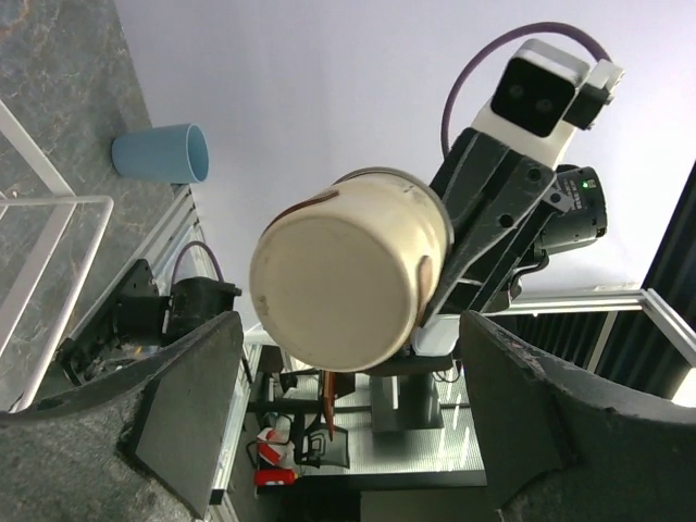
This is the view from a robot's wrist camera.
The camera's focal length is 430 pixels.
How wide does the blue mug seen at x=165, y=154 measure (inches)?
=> 2.7in
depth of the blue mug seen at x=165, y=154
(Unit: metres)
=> 0.529m
